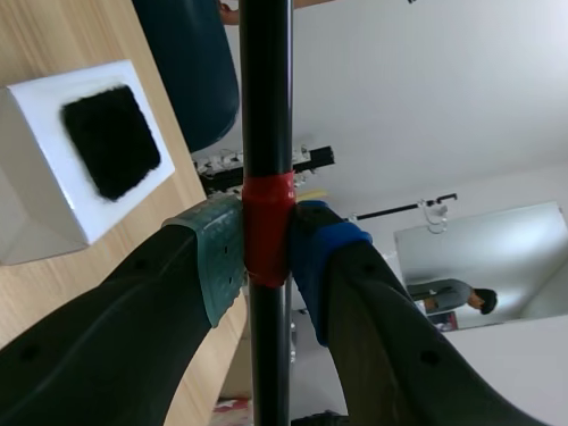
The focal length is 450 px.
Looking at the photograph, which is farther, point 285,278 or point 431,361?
point 285,278

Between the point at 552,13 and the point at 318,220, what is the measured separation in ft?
6.37

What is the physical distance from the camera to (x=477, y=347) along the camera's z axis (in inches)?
97.28

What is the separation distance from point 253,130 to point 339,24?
5.552 feet

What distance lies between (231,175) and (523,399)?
6.399 ft

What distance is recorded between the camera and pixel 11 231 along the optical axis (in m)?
0.32

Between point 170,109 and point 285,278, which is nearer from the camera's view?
point 285,278

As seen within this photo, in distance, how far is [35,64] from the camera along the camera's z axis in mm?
402

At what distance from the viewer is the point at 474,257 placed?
8.648 feet

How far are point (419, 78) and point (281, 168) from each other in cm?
197.0

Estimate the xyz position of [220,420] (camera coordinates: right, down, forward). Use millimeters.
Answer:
(-263, 871, 1891)

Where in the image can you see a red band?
(266, 222)

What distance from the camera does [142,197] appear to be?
14.94 inches

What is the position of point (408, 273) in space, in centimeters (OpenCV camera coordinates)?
(77.3, 37.3, 273.4)

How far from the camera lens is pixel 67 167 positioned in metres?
0.31

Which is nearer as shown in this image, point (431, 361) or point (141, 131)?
point (431, 361)

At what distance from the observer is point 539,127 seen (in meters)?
2.24

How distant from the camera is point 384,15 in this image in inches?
63.29
